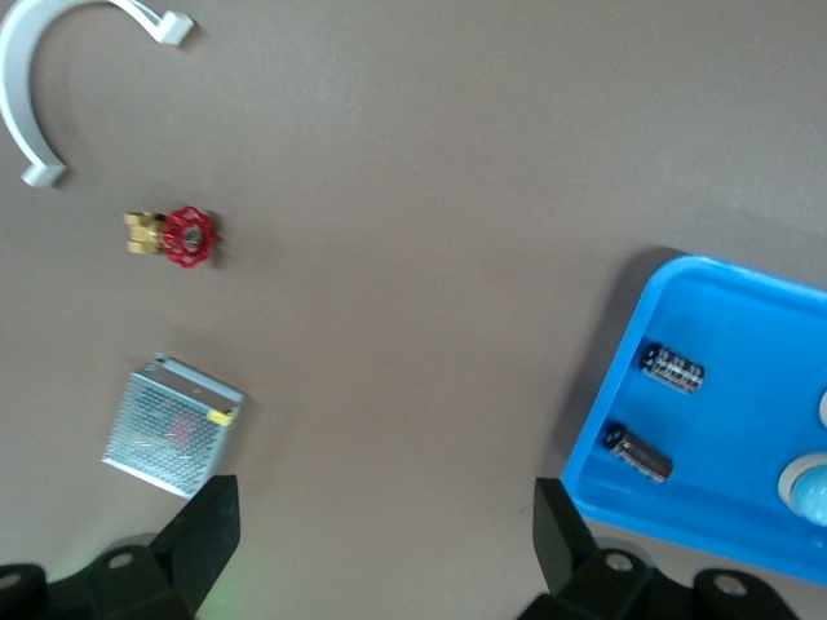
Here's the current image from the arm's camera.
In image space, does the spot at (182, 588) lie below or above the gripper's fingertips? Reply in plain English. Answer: The spot at (182, 588) appears below the gripper's fingertips in the camera image.
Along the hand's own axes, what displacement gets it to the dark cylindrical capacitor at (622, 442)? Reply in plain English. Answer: Go 19.5 centimetres right, 7.7 centimetres down and 28.1 centimetres forward.
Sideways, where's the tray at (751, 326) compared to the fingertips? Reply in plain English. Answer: It comes to 30.5 centimetres right.
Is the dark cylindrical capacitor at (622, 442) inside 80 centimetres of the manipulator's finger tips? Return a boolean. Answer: true
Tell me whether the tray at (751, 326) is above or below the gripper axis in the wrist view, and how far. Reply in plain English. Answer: Target offset 2.8 centimetres up.
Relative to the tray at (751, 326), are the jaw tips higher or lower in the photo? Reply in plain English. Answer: The jaw tips are lower in the photo.
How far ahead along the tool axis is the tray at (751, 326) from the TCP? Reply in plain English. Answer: It's 28.0 centimetres.
